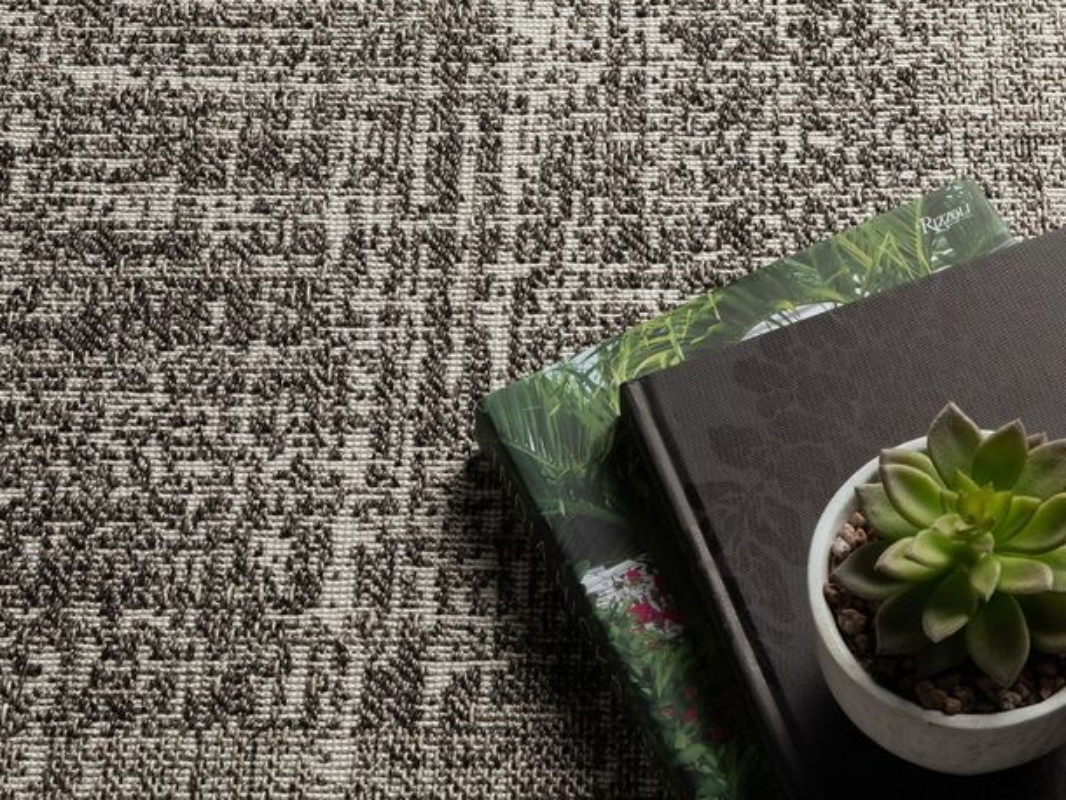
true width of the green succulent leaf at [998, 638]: 0.033 m
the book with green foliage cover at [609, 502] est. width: 0.215 m
